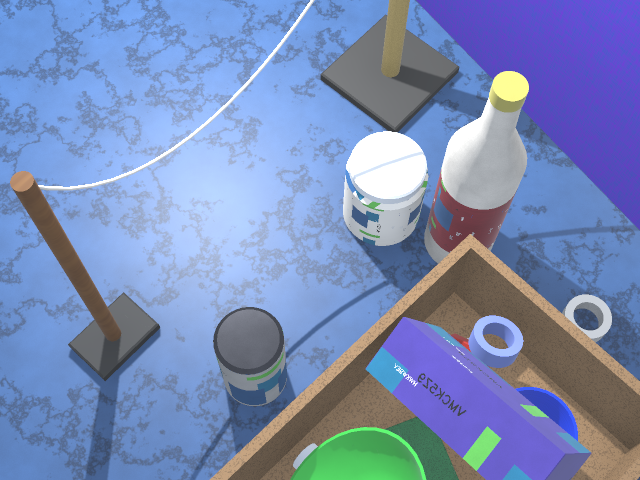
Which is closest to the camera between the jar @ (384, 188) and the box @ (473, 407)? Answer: The box
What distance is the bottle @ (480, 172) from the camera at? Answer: 0.834 m
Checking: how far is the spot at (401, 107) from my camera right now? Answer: 1.087 m
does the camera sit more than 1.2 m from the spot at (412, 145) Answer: No
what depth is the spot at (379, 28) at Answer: 1.135 m
